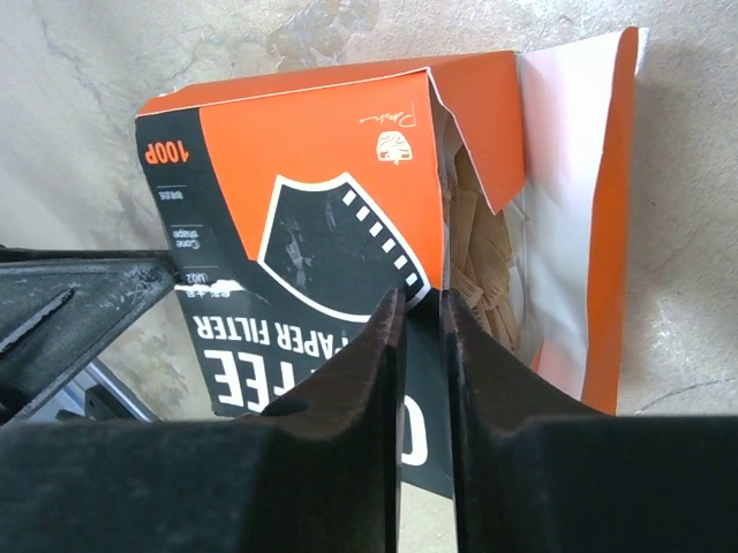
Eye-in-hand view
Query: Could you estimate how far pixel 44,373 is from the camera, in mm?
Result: Close to 209 mm.
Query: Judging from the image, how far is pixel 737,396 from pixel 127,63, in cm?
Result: I get 32.7 cm.
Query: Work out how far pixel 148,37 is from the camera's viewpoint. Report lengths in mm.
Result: Around 271 mm.
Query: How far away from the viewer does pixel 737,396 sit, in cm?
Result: Roughly 15.1 cm from the viewpoint.
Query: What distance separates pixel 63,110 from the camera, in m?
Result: Somewhere near 0.341 m.
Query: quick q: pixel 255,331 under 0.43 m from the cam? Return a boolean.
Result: True
